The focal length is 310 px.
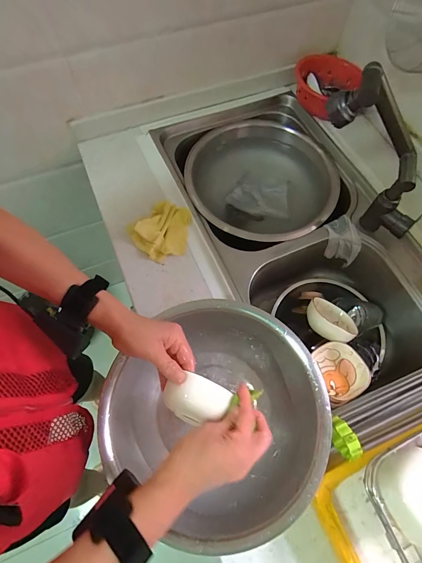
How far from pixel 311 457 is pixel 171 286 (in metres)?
0.344

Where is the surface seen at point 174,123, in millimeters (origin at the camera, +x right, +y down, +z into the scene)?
(-89, -384, 748)

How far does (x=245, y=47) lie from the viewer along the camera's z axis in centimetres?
71.4

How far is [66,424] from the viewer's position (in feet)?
1.295

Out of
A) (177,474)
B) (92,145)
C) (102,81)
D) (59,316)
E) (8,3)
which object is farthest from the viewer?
(92,145)

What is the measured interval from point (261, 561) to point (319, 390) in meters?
0.239

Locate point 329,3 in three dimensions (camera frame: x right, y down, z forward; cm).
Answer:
(27.9, -65.2, 72.2)

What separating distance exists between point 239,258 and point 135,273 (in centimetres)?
20.9

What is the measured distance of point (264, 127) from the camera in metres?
0.778

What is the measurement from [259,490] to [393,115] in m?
0.585

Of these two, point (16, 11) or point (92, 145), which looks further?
point (92, 145)

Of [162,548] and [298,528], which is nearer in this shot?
[298,528]

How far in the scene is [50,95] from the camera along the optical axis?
625 millimetres

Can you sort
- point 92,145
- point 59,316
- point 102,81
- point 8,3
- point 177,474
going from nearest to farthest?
point 177,474 < point 59,316 < point 8,3 < point 102,81 < point 92,145

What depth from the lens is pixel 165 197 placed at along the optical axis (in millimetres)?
651

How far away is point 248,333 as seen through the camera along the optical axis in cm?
49.3

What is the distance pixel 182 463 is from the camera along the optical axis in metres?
0.291

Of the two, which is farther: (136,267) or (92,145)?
(92,145)

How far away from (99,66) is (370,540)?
0.904 meters

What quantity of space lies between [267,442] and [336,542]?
7.24 inches

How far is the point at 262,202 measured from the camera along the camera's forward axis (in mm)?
696

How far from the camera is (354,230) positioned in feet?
2.111

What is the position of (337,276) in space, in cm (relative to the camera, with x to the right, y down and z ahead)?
(30.1, -1.2, 73.0)
